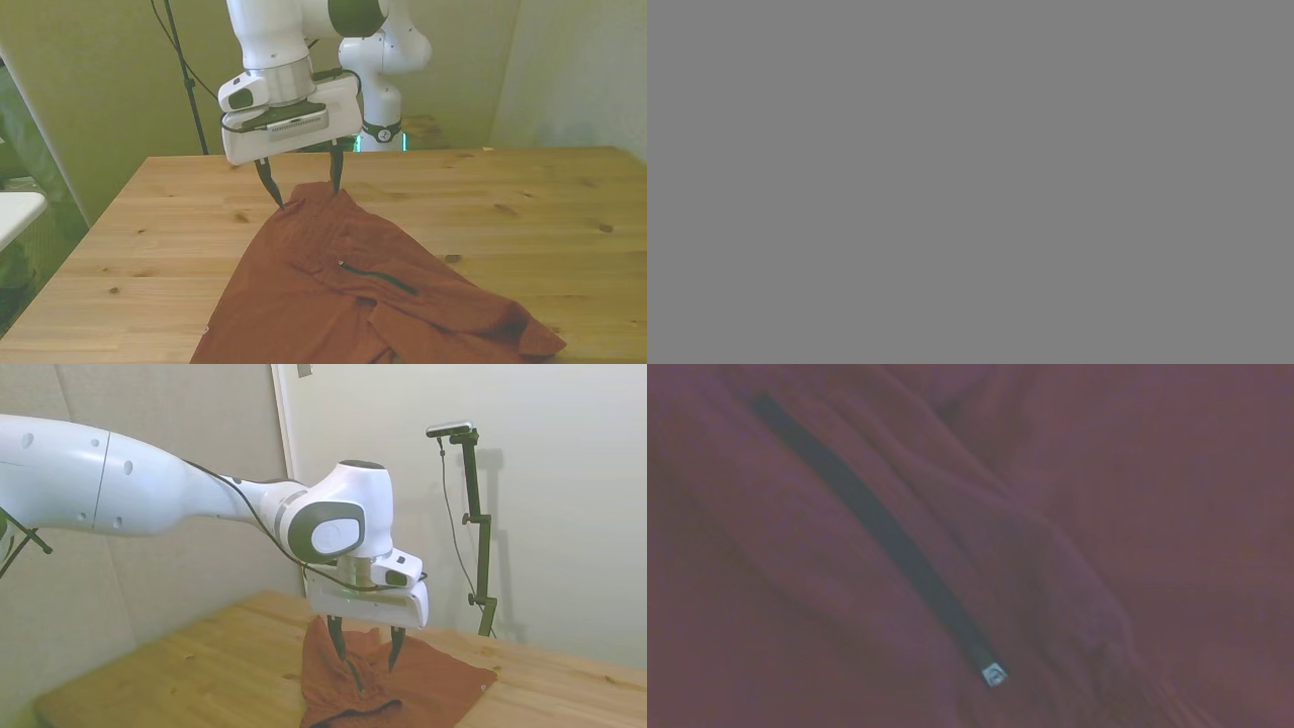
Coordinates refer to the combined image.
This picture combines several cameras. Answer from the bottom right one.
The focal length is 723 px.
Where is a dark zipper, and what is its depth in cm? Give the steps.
Position in the image: (879, 532)
Edges: (763, 392), (1006, 677)
Apparent size = √((1006 - 763)² + (677 - 392)²) = 375 px
Physical size ≈ 14.8 cm
Distance from the camera = focal length · physical size / apparent size = 723 · 14.8 / 375 = 28.5 cm
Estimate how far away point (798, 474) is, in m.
0.277
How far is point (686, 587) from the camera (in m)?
0.282
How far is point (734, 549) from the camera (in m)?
0.281
